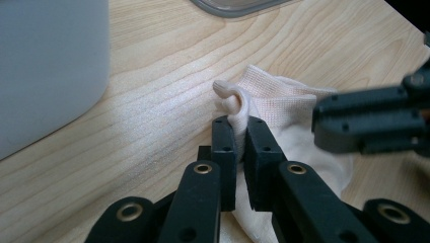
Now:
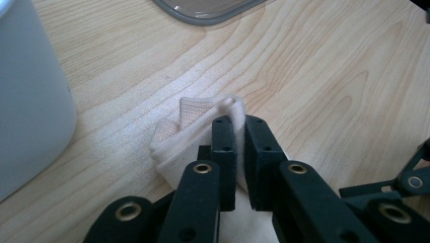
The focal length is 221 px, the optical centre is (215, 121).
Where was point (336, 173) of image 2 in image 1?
[335, 161]
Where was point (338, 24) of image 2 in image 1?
[344, 33]
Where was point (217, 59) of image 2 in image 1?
[234, 47]
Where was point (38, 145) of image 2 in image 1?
[81, 89]
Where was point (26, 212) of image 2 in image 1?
[58, 153]
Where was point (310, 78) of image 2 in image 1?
[317, 76]
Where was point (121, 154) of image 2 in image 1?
[144, 116]
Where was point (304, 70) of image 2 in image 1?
[312, 68]
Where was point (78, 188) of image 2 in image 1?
[104, 141]
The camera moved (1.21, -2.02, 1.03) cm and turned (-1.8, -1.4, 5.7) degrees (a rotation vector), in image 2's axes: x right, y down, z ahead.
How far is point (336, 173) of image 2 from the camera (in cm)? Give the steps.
Same point in image 1: (335, 161)
Lens distortion: small
With the camera's turn undone = (335, 161) rotated by (1.8, 1.4, -5.7) degrees = (345, 142)
Disparity in y = 142 - 173 = -31 px
Pixels from centre = 142 - 121 = 21 px
Depth = (focal length × move down - pixels from centre × move ahead) / disparity = (221 × (-2.02) - 21 × 1.03) / (-31) = (-446.42 - 21.63) / (-31) = -468.05 / (-31) = 15.1 cm
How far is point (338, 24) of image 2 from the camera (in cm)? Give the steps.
Same point in image 1: (344, 33)
Lens distortion: small
With the camera's turn undone = (344, 33) rotated by (1.8, 1.4, -5.7) degrees = (343, 10)
Disparity in y = 10 - 24 = -14 px
Pixels from centre = 10 - 121 = -111 px
Depth = (focal length × move down - pixels from centre × move ahead) / disparity = (221 × (-2.02) - (-111) × 1.03) / (-14) = (-446.42 - (-114.33)) / (-14) = -332.09 / (-14) = 23.7 cm
